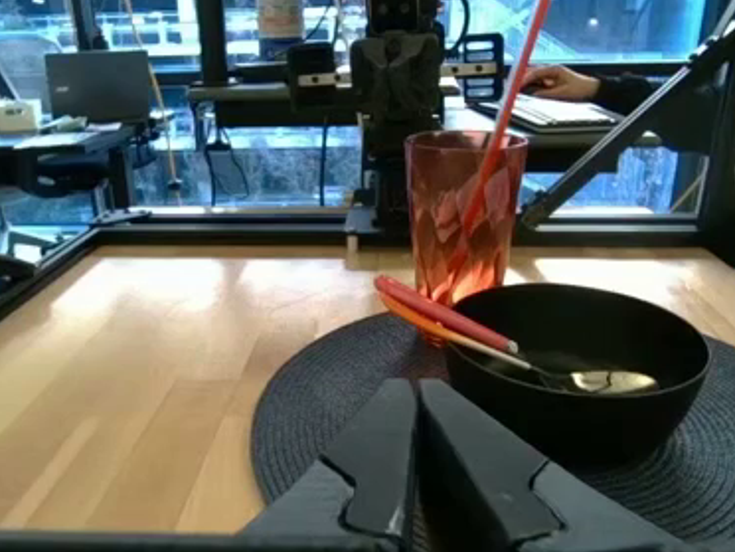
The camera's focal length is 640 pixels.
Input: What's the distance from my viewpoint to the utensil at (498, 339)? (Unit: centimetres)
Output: ~40.6 cm
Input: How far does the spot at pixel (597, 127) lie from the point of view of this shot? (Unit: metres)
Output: ~1.017 m
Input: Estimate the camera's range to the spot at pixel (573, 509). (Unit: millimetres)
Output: ~62 mm
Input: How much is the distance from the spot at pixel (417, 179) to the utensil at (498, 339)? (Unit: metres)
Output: ~0.145 m
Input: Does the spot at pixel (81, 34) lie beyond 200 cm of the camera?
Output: yep
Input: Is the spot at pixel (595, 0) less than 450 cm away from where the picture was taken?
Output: yep
